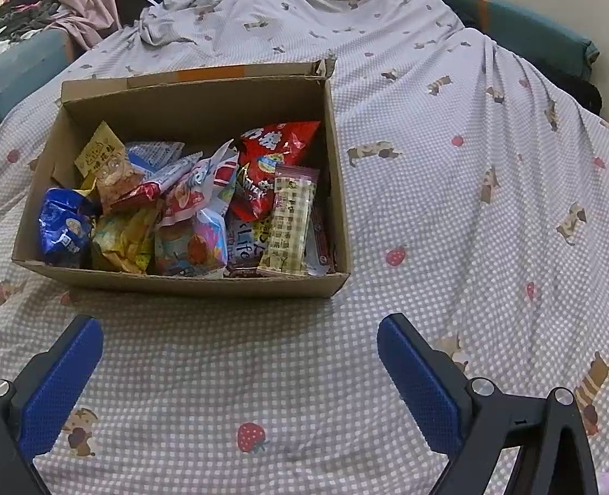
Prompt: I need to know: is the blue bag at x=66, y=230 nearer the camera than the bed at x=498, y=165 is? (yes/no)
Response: yes

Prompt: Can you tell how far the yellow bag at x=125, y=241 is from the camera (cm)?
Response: 26.7 centimeters

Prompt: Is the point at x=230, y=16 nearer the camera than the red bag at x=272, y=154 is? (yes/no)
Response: no

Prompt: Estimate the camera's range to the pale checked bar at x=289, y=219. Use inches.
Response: 10.0 inches

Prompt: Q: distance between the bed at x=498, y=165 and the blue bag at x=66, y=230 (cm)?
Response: 49.1 centimeters

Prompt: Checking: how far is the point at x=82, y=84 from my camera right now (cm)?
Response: 29.9 centimeters

